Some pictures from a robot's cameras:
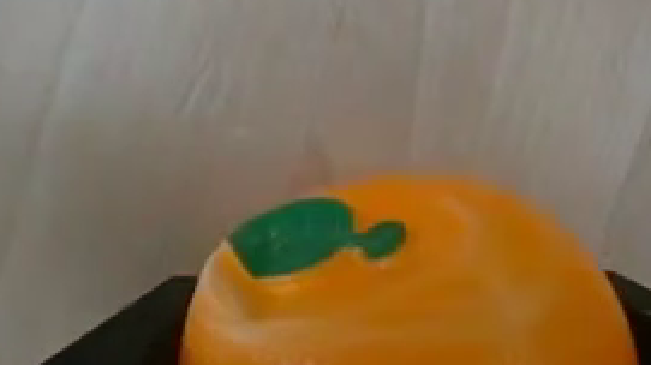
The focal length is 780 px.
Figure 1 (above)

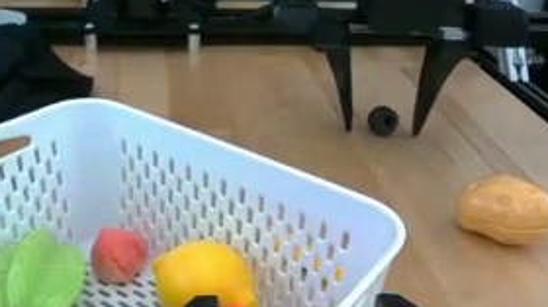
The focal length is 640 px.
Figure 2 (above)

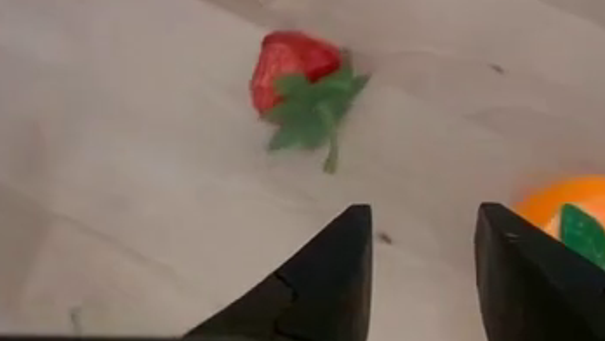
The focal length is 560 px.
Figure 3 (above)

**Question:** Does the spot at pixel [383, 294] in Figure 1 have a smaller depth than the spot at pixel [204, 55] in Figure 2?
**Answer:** Yes

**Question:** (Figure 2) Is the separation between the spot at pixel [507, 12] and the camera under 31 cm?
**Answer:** No

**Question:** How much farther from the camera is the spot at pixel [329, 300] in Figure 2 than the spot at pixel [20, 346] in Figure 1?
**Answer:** 17.3 cm

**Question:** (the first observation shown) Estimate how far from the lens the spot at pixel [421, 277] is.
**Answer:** Roughly 7.2 cm

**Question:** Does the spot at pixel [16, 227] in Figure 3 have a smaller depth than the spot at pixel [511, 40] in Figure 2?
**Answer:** Yes

